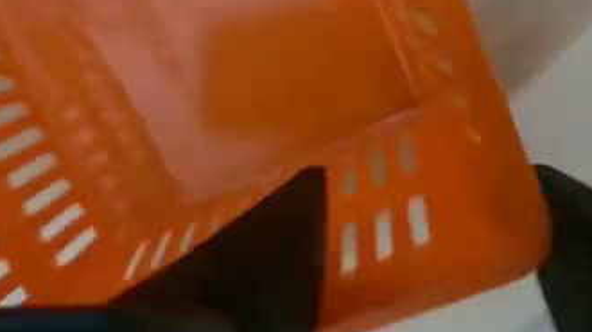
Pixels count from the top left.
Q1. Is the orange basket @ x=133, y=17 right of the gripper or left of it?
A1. I'm going with left.

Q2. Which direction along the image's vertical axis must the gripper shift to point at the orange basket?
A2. I'd say up.

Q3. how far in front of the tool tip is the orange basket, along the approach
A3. About 0.041 metres along the axis.

